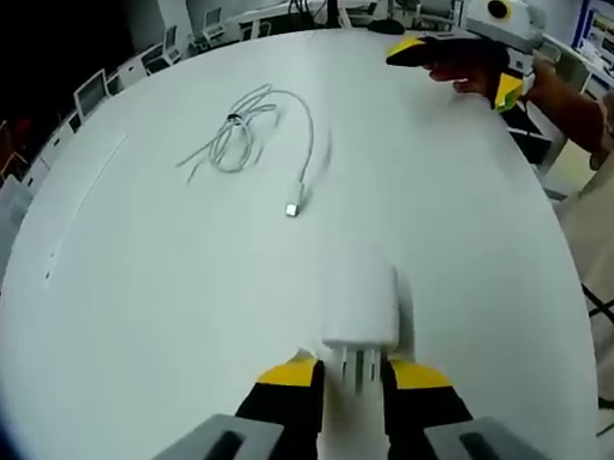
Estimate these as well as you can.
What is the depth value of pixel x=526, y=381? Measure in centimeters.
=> About 8.9 centimeters from the camera.
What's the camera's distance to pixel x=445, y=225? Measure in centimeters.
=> It's about 15.9 centimeters away.
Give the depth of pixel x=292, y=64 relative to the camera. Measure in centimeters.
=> Roughly 37.0 centimeters from the viewpoint.
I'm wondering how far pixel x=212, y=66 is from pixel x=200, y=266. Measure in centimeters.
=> Straight line: 51.6 centimeters.
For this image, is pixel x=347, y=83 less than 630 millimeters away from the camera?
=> Yes
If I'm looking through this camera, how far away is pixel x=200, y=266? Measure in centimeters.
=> Estimated at 17.6 centimeters.
